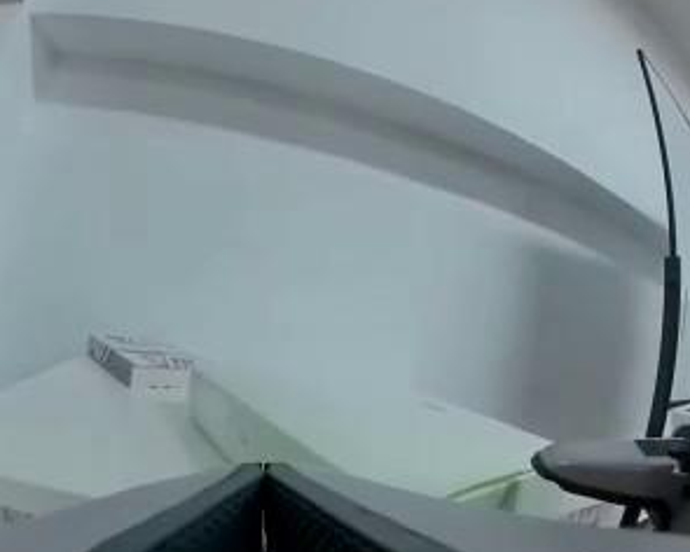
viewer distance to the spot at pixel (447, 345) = 1.022 meters.
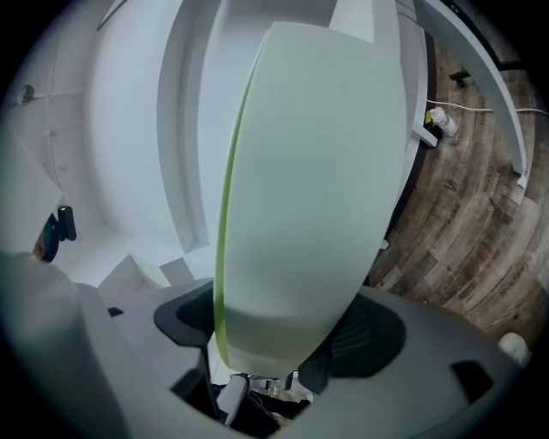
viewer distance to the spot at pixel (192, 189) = 0.797 meters.
